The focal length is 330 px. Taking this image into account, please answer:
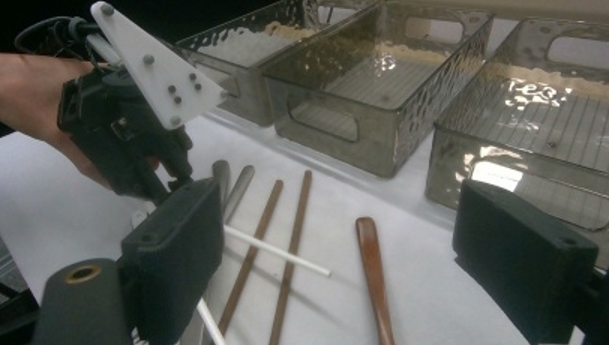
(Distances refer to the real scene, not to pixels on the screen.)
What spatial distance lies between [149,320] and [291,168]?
0.27 meters

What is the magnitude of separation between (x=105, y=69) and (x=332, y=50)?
0.28 metres

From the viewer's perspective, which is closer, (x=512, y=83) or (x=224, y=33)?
(x=512, y=83)

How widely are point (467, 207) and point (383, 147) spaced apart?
19.9 cm

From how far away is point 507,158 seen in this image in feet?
0.70

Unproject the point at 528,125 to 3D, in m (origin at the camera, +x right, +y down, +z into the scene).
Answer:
(0.241, -0.051, 0.345)

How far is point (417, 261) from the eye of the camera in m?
0.24

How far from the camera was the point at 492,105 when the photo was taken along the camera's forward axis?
374 millimetres

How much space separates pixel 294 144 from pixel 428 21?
0.884 ft

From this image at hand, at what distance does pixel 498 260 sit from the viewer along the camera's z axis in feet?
0.26

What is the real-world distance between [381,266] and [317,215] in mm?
75

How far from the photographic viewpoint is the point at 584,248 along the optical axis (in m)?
0.06

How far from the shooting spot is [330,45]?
1.355ft

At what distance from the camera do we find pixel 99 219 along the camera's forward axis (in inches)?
12.32

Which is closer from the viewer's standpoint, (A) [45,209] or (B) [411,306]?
(B) [411,306]

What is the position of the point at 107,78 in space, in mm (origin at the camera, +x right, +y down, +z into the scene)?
(-124, -59, 205)

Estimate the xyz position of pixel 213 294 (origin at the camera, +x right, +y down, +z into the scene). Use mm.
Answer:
(-67, 91, 241)

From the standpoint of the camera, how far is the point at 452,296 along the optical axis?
0.22 meters

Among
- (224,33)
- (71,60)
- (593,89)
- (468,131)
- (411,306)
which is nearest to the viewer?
(411,306)

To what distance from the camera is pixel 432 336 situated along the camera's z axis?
0.20 metres

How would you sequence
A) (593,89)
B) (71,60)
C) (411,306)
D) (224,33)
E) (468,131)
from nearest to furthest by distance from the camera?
1. (411,306)
2. (71,60)
3. (468,131)
4. (593,89)
5. (224,33)

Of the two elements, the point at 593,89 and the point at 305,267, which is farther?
the point at 593,89

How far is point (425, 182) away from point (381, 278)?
0.369 feet
